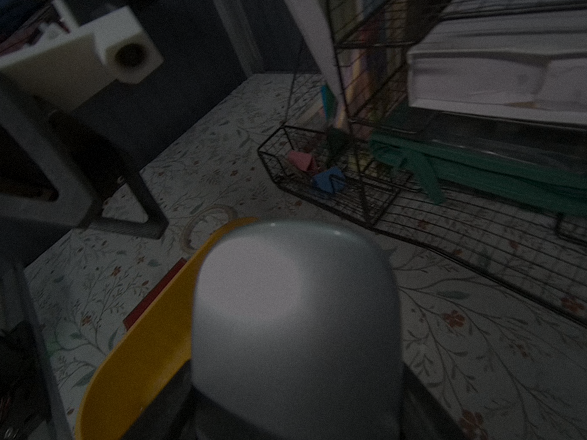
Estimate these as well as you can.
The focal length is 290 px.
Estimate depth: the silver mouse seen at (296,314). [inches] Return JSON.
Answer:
{"result_in": 2.8}
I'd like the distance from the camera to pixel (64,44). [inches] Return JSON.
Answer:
{"result_in": 6.4}
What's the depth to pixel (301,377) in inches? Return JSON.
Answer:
{"result_in": 2.8}
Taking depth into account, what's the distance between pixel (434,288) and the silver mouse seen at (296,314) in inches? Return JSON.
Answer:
{"result_in": 10.0}
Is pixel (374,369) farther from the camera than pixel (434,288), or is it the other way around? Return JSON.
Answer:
{"result": "pixel (434,288)"}
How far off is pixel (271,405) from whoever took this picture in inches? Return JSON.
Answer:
{"result_in": 2.8}
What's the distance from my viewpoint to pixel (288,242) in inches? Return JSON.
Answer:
{"result_in": 2.9}
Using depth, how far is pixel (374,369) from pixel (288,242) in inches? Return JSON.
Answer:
{"result_in": 1.4}
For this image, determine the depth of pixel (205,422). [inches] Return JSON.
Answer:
{"result_in": 2.9}
